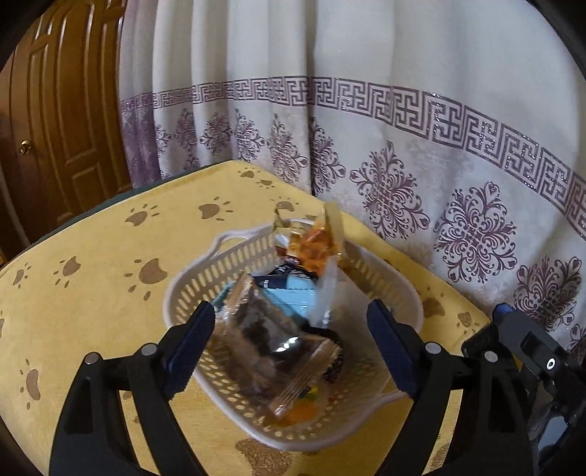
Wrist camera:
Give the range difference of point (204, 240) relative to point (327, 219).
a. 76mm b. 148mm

b

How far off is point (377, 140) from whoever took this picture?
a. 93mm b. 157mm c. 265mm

c

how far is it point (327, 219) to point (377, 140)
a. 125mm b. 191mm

b

